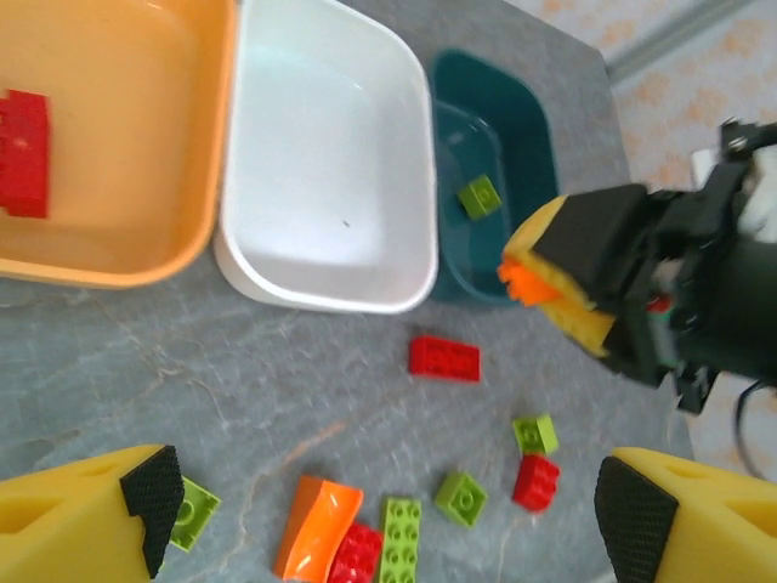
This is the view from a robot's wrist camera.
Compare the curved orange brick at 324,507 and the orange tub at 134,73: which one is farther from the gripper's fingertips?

the orange tub

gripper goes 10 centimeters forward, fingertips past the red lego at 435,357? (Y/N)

N

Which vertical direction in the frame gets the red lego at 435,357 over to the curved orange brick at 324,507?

down

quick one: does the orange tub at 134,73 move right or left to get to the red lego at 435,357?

right

